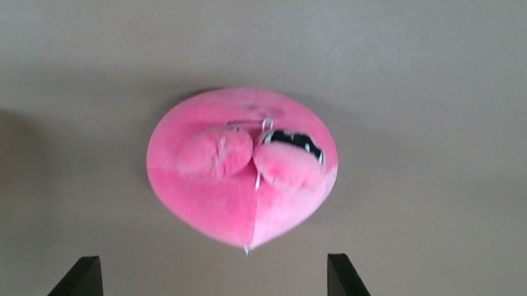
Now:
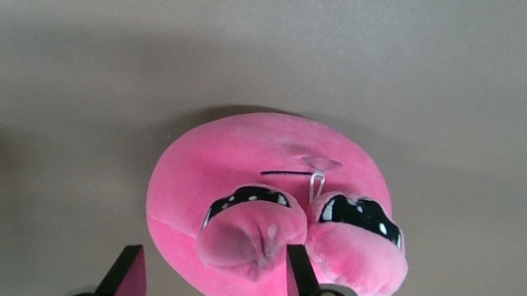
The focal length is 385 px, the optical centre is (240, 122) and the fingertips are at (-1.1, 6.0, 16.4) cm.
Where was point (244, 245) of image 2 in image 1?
[206, 154]
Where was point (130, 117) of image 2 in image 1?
[133, 101]
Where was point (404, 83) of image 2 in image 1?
[349, 63]
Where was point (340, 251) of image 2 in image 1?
[273, 159]
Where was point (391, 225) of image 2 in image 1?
[314, 147]
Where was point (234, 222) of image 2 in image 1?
[200, 141]
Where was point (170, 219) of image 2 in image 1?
[163, 163]
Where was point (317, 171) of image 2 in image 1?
[267, 118]
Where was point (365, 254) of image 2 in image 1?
[290, 159]
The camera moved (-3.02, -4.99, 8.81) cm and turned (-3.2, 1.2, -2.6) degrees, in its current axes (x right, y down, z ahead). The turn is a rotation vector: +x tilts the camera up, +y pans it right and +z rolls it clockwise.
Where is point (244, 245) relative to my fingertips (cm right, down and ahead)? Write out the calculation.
In image 1: (206, 154)
Lens distortion: small
Without the rotation = (206, 154) rotated by (3.2, -1.2, 2.6) degrees = (197, 131)
Shift in y = 131 - 245 = -114 px
Pixels from centre = 131 - 122 = 9 px
Depth = (focal length × move down - pixels from centre × move ahead) / shift = (385 × (-4.99) - 9 × 8.81) / (-114) = (-1921.15 - 79.29) / (-114) = -2000.44 / (-114) = 17.5 cm
Right of the camera = (x - centre x) × depth / focal length = (244 - 240) × 17.5 / 385 = 0.2 cm
Down from the camera = (y - centre y) × depth / focal length = (245 - 122) × 17.5 / 385 = 5.6 cm
From the fingertips = (right, down, depth) - fingertips = (0.2, 5.6, 17.5) - (-1.1, 6.0, 16.4) = (1.3, -0.4, 1.1) cm
If I closed now, would that point be between the fingertips? maybe
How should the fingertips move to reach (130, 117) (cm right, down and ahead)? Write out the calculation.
In image 1: (133, 101)
Lens distortion: small
Without the rotation = (133, 101) rotated by (3.2, -1.2, 2.6) degrees = (125, 74)
Shift in y = 74 - 117 = -43 px
Pixels from centre = 74 - 122 = -48 px
Depth = (focal length × move down - pixels from centre × move ahead) / shift = (385 × (-4.99) - (-48) × 8.81) / (-43) = (-1921.15 - (-422.88)) / (-43) = -1498.27 / (-43) = 34.8 cm
Right of the camera = (x - centre x) × depth / focal length = (130 - 240) × 34.8 / 385 = -9.9 cm
Down from the camera = (y - centre y) × depth / focal length = (117 - 122) × 34.8 / 385 = -0.5 cm
From the fingertips = (right, down, depth) - fingertips = (-9.9, -0.5, 34.8) - (-1.1, 6.0, 16.4) = (-8.8, -6.5, 18.4) cm
If I closed now, would that point be between the fingertips? no
